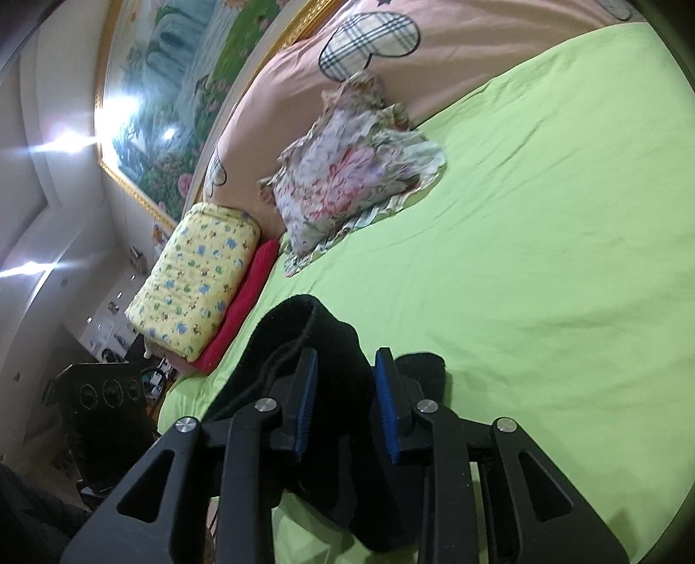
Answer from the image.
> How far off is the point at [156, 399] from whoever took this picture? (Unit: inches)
79.6 inches.
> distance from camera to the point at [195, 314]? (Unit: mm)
673 millimetres.
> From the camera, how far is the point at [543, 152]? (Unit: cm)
20.0 centimetres.
